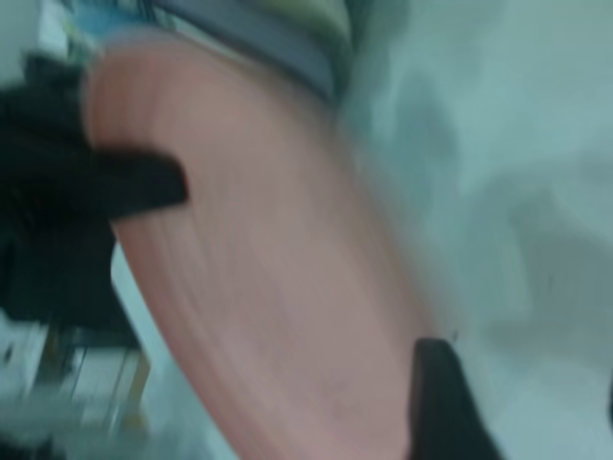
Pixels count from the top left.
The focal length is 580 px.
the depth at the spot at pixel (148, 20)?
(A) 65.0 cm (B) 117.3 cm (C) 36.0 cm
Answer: (C) 36.0 cm
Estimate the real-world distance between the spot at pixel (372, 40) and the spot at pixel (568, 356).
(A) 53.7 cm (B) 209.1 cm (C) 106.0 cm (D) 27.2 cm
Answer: (D) 27.2 cm
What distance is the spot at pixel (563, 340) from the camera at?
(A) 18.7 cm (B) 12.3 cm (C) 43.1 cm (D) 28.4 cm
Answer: (D) 28.4 cm
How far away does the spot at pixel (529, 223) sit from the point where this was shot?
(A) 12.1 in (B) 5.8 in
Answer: (A) 12.1 in
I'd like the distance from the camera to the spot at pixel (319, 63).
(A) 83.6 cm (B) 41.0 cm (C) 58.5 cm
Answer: (B) 41.0 cm
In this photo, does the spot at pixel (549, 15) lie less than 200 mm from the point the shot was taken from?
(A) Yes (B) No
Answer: (B) No
